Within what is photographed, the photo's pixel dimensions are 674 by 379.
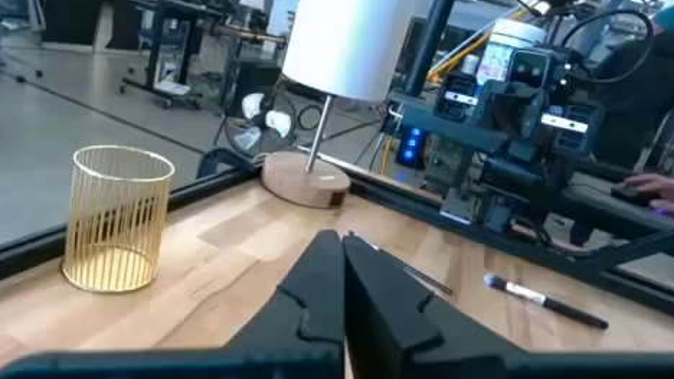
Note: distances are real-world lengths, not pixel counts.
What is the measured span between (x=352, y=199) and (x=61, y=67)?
3.36 m

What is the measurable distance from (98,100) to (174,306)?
2911mm

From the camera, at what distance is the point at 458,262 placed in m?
0.49

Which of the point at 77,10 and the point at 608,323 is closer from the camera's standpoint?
the point at 608,323

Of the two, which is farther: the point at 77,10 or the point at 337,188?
the point at 77,10

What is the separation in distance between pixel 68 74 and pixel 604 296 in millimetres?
3441

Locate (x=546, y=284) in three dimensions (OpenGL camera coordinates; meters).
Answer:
(0.217, -0.099, -0.505)

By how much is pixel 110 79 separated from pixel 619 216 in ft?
10.80

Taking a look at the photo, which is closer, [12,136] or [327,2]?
[327,2]

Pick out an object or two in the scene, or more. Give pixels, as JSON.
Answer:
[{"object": "person", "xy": [660, 54]}]

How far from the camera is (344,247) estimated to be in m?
0.10

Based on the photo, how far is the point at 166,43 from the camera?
11.575 feet

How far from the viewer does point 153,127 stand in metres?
2.68

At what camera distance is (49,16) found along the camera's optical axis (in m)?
3.34

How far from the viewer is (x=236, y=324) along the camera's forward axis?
1.072ft

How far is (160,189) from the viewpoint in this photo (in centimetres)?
37.5

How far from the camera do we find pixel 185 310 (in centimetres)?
32.5

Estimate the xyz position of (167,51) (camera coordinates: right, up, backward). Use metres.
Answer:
(-1.346, 1.097, -3.570)
